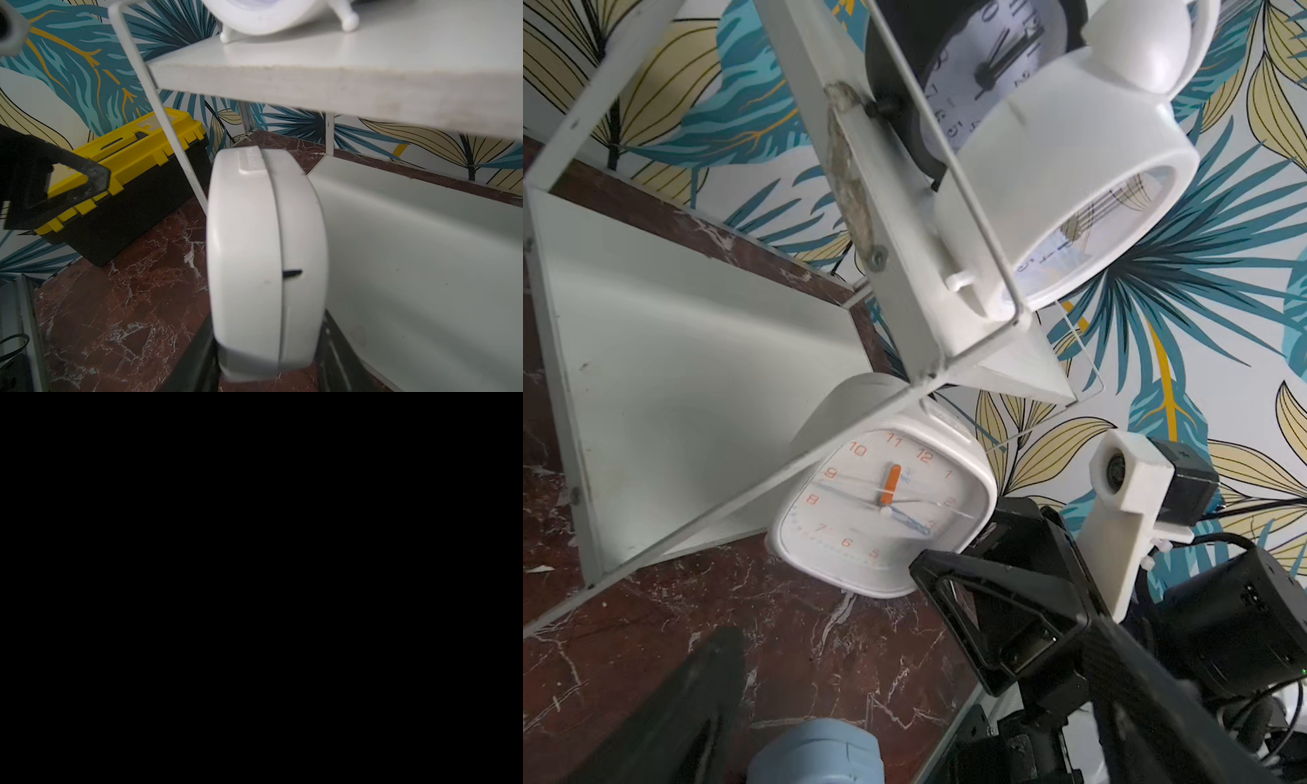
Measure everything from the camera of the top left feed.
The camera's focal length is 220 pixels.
Q: depth from camera for pixel (x=262, y=275)
A: approximately 0.068m
Q: depth from camera for the white rounded-square clock at (x=263, y=245)
A: approximately 0.068m
Q: depth from camera for pixel (x=389, y=367)
A: approximately 0.144m
Q: depth from camera for pixel (x=381, y=288)
A: approximately 0.179m
Q: depth from camera for pixel (x=487, y=309)
A: approximately 0.154m
Q: depth from camera for pixel (x=146, y=307)
A: approximately 0.394m
Q: How far back from the lens is pixel (x=111, y=342)?
A: approximately 0.364m
